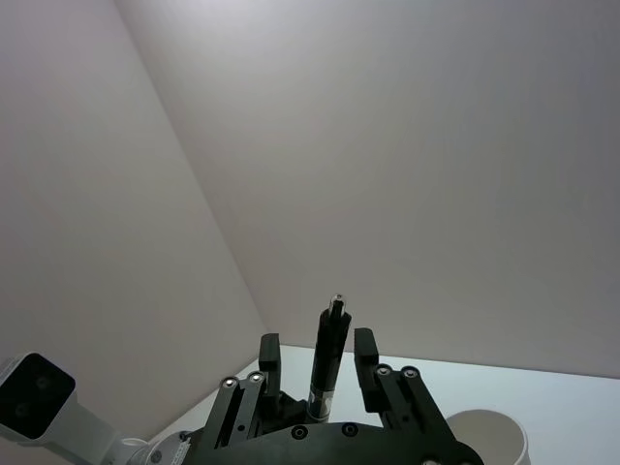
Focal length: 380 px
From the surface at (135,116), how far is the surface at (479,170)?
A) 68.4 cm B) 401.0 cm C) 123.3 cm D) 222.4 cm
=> A) 68.4 cm
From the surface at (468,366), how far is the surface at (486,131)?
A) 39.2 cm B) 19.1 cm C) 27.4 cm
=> A) 39.2 cm
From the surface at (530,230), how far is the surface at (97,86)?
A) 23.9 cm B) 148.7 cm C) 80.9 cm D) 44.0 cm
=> C) 80.9 cm
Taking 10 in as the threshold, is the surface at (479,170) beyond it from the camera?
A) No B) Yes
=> B) Yes
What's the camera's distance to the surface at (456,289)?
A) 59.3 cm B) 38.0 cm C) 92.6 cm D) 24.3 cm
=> A) 59.3 cm
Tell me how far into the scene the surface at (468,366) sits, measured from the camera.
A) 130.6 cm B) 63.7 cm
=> B) 63.7 cm
